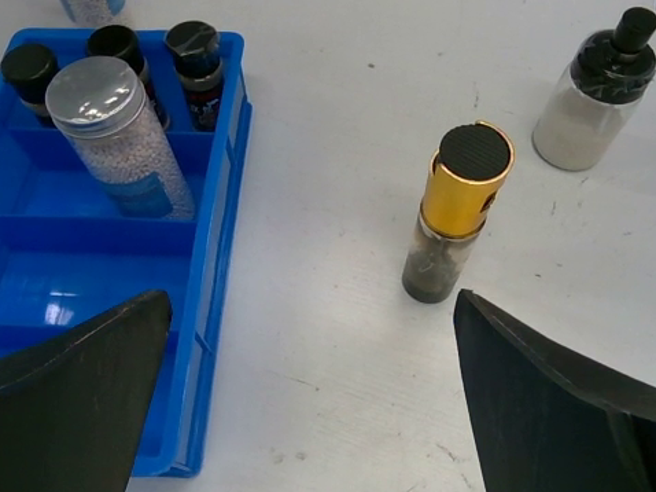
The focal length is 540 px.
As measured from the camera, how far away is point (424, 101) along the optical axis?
1.724 feet

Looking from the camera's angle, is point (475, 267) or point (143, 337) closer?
point (143, 337)

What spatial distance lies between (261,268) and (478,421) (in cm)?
33.1

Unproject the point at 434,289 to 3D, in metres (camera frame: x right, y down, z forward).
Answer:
(0.080, 0.033, 0.405)

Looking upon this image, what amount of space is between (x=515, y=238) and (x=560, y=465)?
395mm

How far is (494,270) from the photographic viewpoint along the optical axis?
441 mm

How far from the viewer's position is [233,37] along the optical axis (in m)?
0.45

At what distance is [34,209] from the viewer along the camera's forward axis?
0.47 metres

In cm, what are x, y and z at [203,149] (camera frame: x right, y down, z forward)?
(-10.1, -7.9, 43.9)

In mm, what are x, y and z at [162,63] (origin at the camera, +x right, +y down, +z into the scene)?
(-142, -156, 461)

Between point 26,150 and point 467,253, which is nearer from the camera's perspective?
point 467,253

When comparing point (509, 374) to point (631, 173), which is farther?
point (631, 173)

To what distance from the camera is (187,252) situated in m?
0.43

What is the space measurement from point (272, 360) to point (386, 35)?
1.196ft

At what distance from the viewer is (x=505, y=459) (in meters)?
0.11

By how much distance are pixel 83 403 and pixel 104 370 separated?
10 millimetres

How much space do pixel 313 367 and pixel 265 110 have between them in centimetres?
25.6

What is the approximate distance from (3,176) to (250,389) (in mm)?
267

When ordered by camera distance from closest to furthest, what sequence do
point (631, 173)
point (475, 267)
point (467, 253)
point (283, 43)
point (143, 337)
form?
point (143, 337)
point (467, 253)
point (475, 267)
point (631, 173)
point (283, 43)

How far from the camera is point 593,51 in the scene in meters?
0.41

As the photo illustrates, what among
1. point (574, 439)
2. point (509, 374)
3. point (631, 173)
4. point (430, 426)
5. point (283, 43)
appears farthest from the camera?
point (283, 43)

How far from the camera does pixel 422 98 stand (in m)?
0.53

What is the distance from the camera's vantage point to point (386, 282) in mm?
438
